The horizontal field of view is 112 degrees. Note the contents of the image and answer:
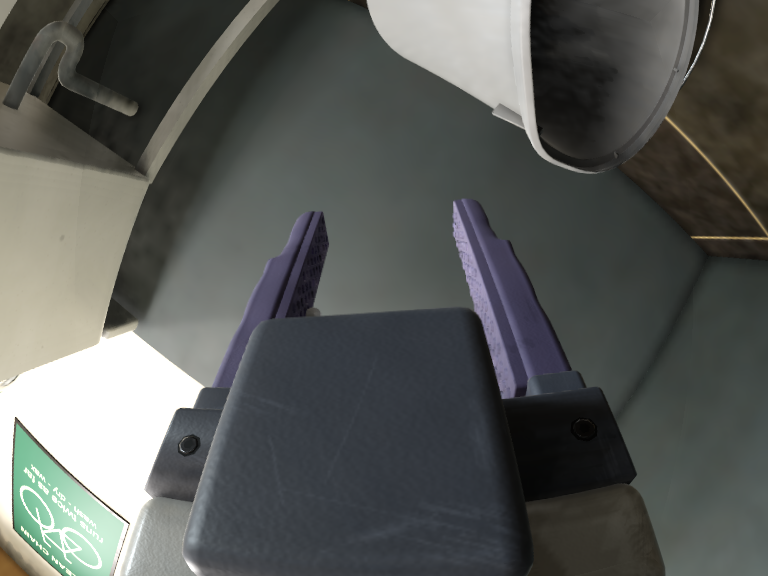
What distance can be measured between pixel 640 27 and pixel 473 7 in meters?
0.252

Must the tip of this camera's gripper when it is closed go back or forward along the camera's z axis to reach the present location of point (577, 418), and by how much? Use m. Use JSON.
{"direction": "back", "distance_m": 0.109}

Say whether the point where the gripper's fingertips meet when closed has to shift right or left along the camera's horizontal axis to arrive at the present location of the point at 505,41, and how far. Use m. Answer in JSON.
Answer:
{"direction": "right", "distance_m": 0.073}

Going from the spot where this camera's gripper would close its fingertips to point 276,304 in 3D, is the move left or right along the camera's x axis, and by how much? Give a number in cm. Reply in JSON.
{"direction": "left", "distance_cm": 3.3}

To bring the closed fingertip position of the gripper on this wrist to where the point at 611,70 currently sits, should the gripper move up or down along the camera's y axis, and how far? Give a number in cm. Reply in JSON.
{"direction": "up", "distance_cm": 21.4}

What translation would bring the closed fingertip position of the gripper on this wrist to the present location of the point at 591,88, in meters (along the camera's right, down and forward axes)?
(0.228, -0.193, 0.190)

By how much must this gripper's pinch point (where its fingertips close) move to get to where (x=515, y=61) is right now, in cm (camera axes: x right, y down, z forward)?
(7.6, -10.7, 3.3)

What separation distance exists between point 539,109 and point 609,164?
0.102 meters

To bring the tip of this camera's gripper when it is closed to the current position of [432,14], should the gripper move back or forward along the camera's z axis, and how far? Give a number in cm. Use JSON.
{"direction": "forward", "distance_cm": 9.3}

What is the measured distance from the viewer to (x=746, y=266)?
22.84 inches

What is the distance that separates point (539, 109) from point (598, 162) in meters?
0.098

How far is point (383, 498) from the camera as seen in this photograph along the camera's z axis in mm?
30

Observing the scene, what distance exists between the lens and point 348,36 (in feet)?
2.278

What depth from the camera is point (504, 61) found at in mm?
218

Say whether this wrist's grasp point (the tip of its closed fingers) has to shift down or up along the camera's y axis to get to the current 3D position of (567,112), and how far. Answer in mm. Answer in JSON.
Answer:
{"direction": "up", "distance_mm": 158}

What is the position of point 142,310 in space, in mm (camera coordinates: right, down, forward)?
(-544, 51, 772)

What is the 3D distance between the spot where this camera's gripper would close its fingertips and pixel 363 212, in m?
0.582

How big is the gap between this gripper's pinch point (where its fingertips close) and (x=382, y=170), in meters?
0.592

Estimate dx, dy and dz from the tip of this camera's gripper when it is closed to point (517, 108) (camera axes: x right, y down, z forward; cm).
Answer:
(9.3, -10.0, 8.5)

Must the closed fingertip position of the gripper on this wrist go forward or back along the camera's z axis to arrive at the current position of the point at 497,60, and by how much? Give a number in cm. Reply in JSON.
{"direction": "forward", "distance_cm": 5.8}
